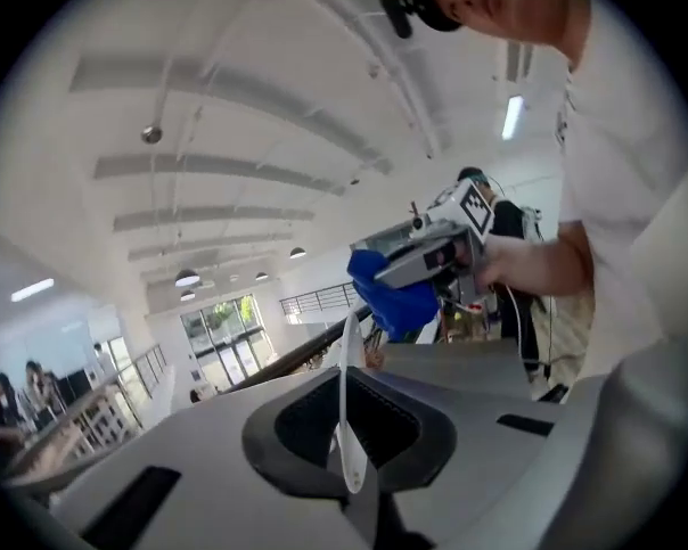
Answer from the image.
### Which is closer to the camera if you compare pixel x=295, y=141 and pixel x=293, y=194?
pixel x=295, y=141

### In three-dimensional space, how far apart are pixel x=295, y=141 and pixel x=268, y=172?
0.94 m

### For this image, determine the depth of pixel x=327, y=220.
5.84 m

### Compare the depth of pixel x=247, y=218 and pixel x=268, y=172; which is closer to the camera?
pixel x=268, y=172

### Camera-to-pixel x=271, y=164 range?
3.09 m

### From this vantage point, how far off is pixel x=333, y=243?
6.02 m

